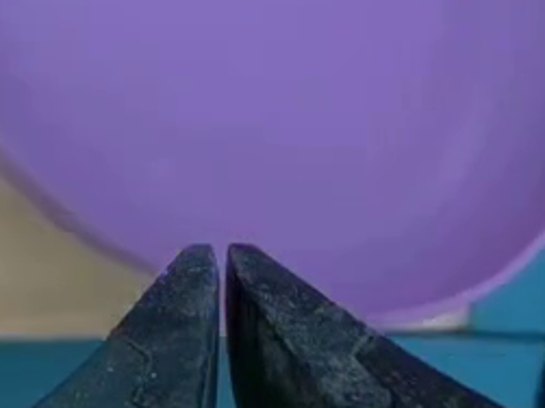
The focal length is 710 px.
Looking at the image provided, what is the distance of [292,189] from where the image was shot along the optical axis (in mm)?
174

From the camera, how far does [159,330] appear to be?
7.5cm

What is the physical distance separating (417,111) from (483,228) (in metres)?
0.036

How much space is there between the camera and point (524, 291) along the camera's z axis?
297 millimetres

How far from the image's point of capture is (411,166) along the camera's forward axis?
0.194 m

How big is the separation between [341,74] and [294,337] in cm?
12.5

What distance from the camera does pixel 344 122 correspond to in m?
0.187

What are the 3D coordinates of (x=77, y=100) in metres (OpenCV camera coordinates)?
(-0.042, -0.022, 0.146)

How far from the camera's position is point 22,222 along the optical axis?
0.138 meters

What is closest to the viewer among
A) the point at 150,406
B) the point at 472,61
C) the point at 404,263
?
the point at 150,406

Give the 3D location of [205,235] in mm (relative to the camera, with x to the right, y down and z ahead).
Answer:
(-15, 7, 156)

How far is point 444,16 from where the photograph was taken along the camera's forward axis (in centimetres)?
20.8

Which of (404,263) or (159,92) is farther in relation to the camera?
(404,263)

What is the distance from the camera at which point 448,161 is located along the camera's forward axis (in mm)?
199

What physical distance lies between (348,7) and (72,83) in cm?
8.3

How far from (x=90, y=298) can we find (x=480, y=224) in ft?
0.335

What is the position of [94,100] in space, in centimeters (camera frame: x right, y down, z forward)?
(-3.9, -2.2, 14.9)

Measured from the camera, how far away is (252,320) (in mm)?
87

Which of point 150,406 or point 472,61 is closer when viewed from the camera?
point 150,406

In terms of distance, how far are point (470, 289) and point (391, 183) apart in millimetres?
35

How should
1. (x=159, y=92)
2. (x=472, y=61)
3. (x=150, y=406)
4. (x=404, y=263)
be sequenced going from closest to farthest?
(x=150, y=406), (x=159, y=92), (x=404, y=263), (x=472, y=61)

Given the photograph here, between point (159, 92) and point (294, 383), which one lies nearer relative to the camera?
point (294, 383)
